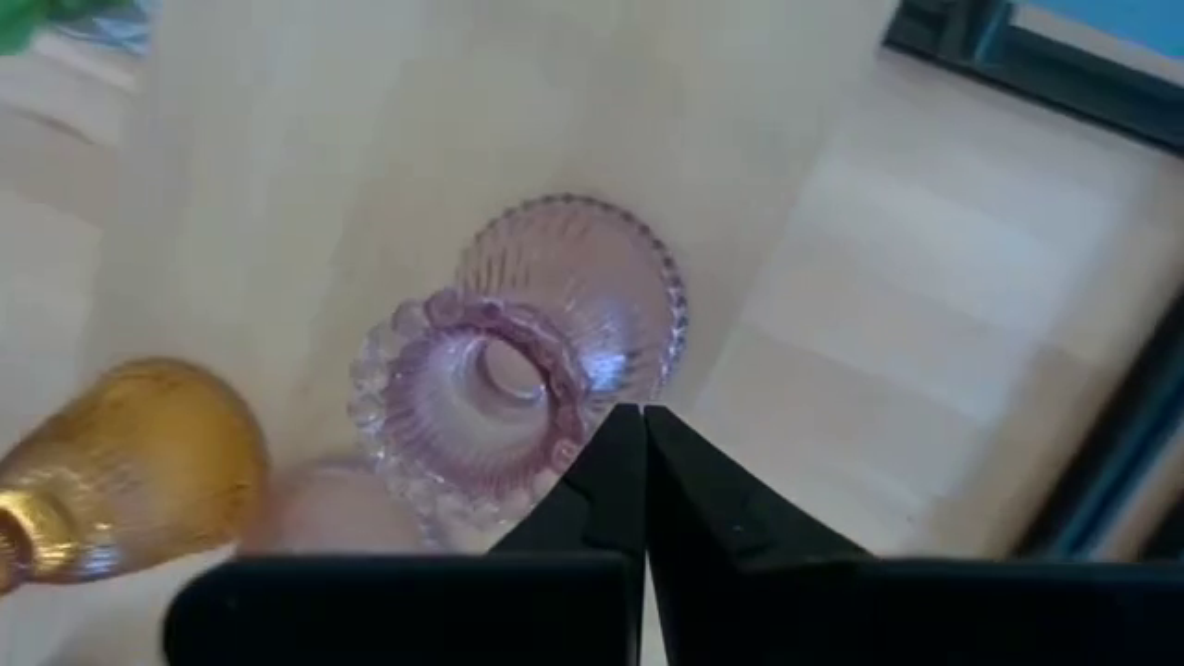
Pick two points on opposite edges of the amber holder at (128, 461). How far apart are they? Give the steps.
True size ≈ 6.2 cm
Opposite edges: (98, 381), (145, 569)
Apparent size = sqrt((145 - 98)^2 + (569 - 381)^2) = 194 px
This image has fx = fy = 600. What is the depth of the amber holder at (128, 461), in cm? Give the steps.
Distance from the camera = focal length * true size / apparent size = 600 * 6.2 / 194 = 19.2 cm
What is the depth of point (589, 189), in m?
0.170
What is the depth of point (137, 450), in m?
0.178
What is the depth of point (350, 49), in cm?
17.1
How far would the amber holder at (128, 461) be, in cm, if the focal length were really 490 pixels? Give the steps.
Distance from the camera = focal length * true size / apparent size = 490 * 6.2 / 194 = 15.7 cm
